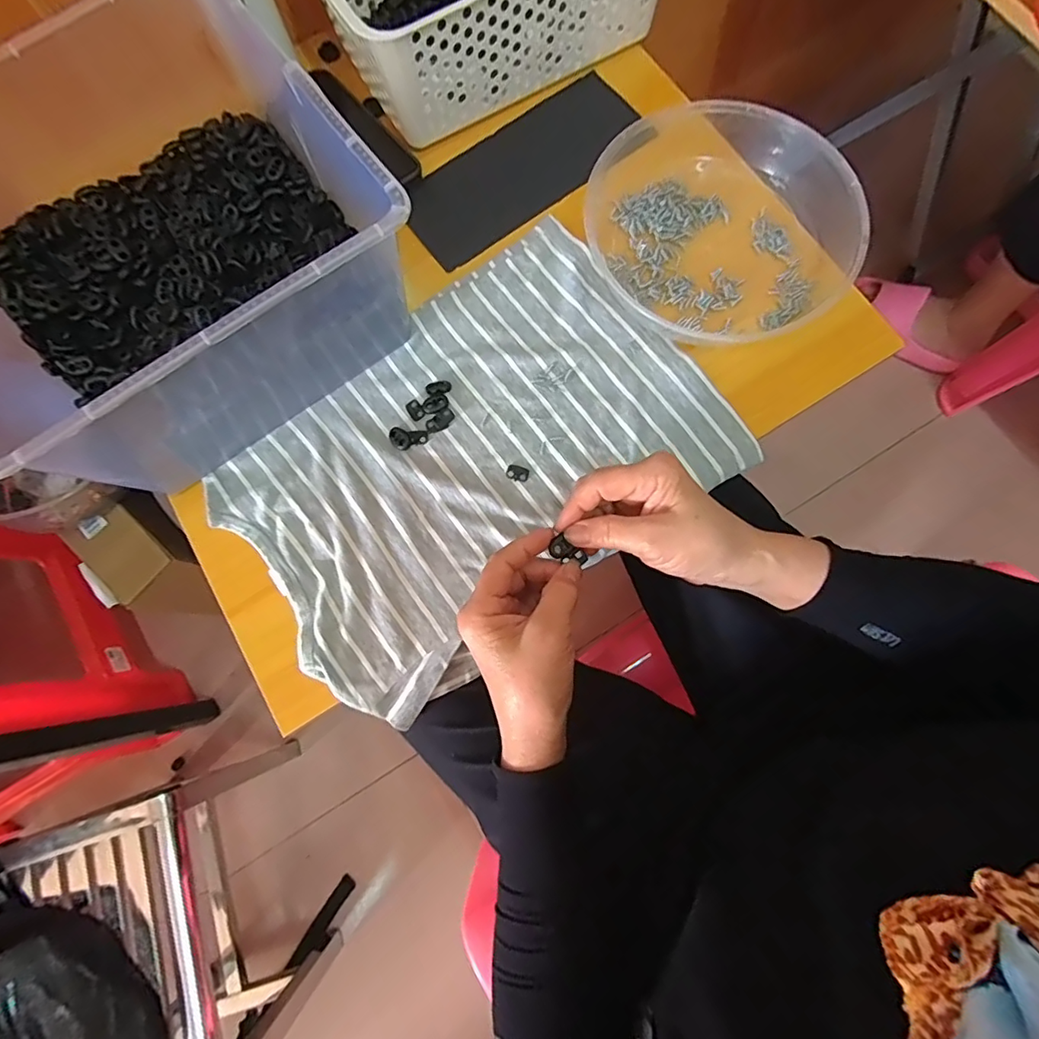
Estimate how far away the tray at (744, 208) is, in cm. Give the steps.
Edge pixels: (584, 222), (869, 222)
Physical span ≈ 24.7 cm
Span in the image = 869 - 584 = 285 px
Focal length ≈ 540 px
Depth = focal length · physical span / span in the image = 540 · 24.7 / 285 = 46.8 cm
